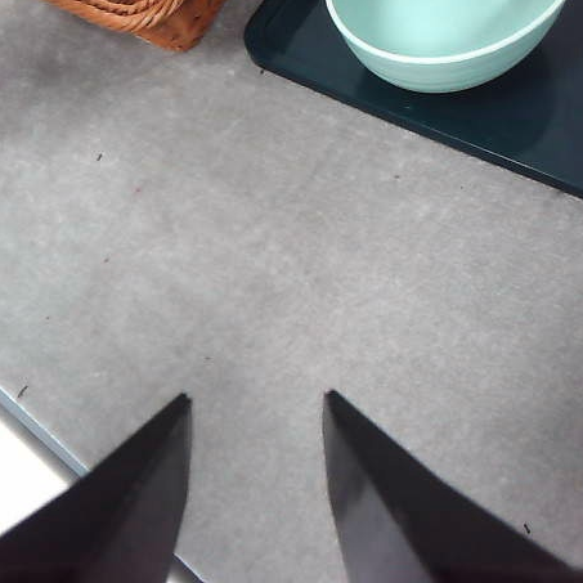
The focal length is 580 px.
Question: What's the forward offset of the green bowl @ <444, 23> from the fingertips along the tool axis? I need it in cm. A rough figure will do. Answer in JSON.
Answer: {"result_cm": 26}

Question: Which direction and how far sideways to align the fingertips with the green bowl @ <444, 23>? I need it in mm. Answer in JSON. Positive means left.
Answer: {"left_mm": -110}

